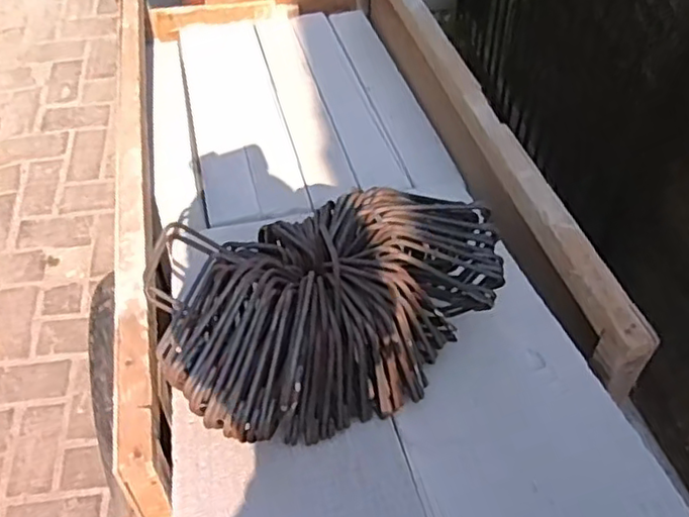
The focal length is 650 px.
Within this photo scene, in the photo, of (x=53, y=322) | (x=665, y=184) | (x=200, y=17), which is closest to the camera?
(x=665, y=184)

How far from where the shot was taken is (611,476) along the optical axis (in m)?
0.522

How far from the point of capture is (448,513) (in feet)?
1.686

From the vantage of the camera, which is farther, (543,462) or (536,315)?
(536,315)

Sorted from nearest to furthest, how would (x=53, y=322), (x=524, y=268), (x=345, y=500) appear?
(x=345, y=500) → (x=524, y=268) → (x=53, y=322)

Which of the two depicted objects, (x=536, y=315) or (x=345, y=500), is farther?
(x=536, y=315)

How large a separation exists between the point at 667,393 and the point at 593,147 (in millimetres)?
439

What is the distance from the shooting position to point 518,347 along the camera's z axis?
654mm

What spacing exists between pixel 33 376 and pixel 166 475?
1.064m

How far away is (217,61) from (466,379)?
0.827 m

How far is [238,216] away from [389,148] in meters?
0.265

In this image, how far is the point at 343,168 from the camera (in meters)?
0.989

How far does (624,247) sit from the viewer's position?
1113 millimetres

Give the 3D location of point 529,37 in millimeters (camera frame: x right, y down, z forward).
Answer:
(376, -448, 1321)

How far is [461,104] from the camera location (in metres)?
0.866

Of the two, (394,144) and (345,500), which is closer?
(345,500)

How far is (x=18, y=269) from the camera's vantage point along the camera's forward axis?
1.617 meters

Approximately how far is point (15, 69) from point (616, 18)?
69.38 inches

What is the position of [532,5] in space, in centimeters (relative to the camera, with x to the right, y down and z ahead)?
(36.8, -49.5, 127.3)

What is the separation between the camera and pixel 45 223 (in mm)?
1696

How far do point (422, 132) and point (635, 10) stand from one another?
36.6 centimetres

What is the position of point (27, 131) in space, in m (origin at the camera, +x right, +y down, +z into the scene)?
(-0.915, -0.366, 1.880)

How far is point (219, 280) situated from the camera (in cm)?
54.7
